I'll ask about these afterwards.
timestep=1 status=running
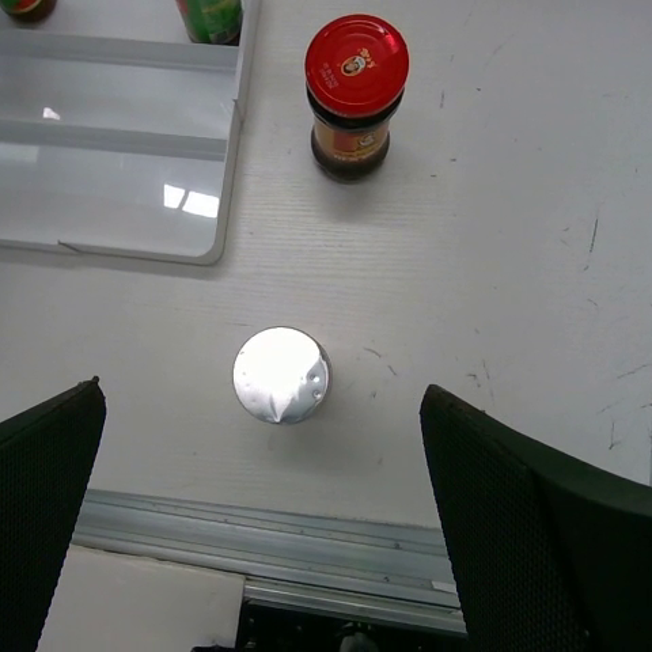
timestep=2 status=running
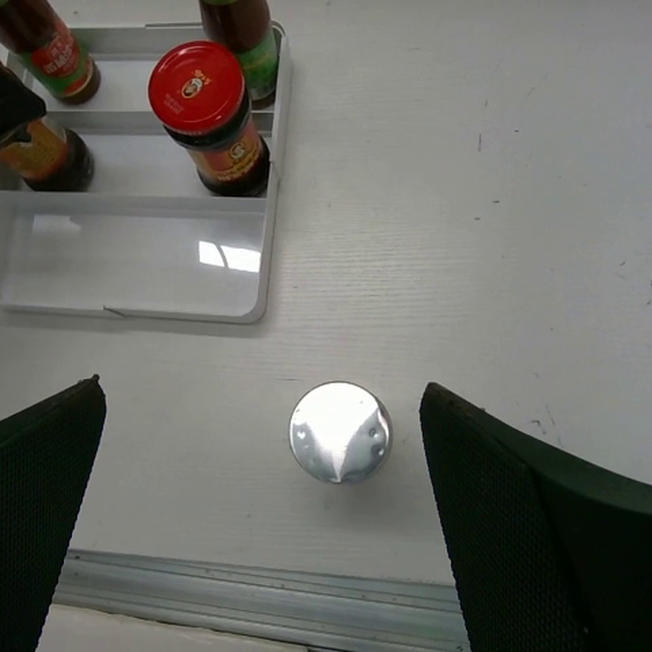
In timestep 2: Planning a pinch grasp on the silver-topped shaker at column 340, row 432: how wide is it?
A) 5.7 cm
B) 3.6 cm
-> A
